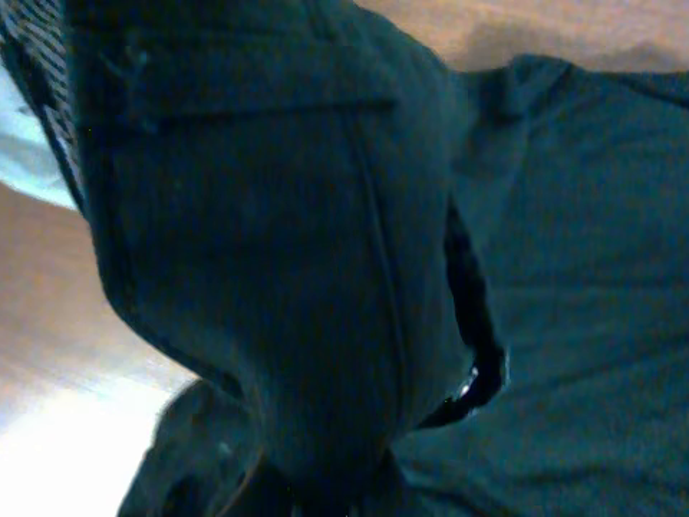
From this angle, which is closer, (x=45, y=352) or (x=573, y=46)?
(x=573, y=46)

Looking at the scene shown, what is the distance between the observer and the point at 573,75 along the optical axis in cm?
28.6

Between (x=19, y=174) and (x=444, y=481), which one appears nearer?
(x=444, y=481)

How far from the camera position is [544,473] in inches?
11.07

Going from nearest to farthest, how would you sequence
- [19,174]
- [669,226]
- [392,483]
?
[392,483]
[669,226]
[19,174]

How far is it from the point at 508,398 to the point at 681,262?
5.04 inches

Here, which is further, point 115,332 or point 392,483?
point 115,332

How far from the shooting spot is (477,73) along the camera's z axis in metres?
0.294

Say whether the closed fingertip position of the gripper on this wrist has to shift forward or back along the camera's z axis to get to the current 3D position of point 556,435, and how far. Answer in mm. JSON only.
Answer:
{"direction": "forward", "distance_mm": 187}

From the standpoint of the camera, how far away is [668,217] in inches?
10.89

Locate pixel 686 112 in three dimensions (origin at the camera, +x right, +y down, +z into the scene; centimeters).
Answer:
(20.0, -8.5, 27.5)

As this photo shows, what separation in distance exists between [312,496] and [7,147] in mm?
361

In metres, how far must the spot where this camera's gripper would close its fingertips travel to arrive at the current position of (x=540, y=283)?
0.229

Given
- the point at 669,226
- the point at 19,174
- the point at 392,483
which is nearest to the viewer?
the point at 392,483

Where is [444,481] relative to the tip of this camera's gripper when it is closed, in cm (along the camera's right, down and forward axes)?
(6.6, 10.6, 19.6)

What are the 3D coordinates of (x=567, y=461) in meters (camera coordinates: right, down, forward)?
(0.133, 0.121, 0.280)

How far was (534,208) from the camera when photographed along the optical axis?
0.953 ft

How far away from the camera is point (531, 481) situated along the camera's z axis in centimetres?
28.2

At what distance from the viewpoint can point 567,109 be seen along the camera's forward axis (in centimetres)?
29.0

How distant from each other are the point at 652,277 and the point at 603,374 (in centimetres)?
6.4

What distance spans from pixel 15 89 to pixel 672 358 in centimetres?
46.1

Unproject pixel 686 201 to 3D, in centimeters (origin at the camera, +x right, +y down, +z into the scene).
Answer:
(20.0, -3.3, 27.6)

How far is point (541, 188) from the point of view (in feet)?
0.954

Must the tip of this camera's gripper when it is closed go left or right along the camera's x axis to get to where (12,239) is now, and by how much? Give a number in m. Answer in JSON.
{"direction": "left", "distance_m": 0.246}

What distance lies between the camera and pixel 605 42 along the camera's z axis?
284mm

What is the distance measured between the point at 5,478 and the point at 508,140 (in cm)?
43.1

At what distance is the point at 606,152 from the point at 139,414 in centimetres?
35.1
